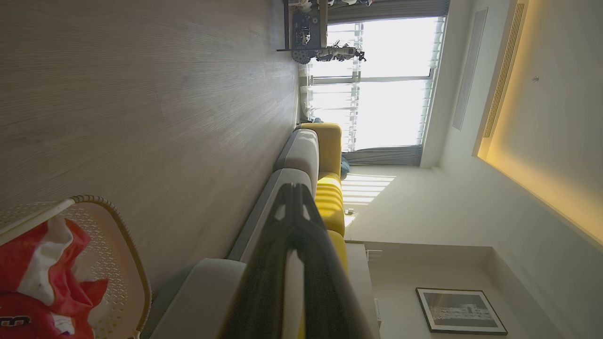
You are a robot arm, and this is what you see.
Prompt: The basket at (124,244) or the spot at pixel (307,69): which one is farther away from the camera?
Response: the spot at pixel (307,69)

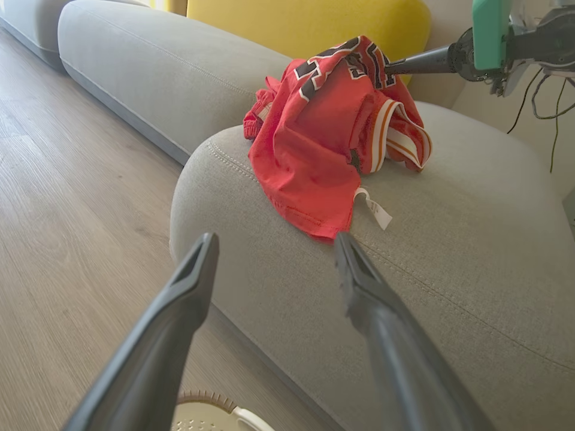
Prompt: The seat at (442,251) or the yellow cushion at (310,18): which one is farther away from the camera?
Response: the yellow cushion

